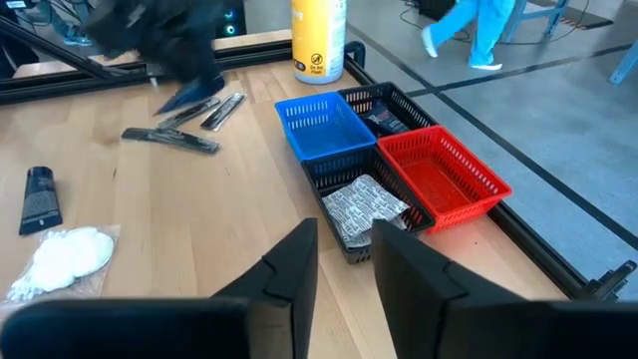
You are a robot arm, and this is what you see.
Estimate the camera's range to the point at <337, 17>. 608 mm
What's the range from the camera to the point at <222, 243>? 404 mm
Can you tell how far the point at <518, 98> is from the camera? 2222 mm
Distance of the point at <576, 45> relative to the point at <85, 332>? 3891 mm
Looking at this photo, what's the depth of the point at <208, 187>? 474 mm
Who's farther from the camera here, the point at <85, 332> or the point at <616, 263>? the point at <616, 263>
From this vantage point, how far off is the point at <576, 45>? 2876 mm
Distance from the point at <518, 98> to the point at <208, 187>? 2413 mm
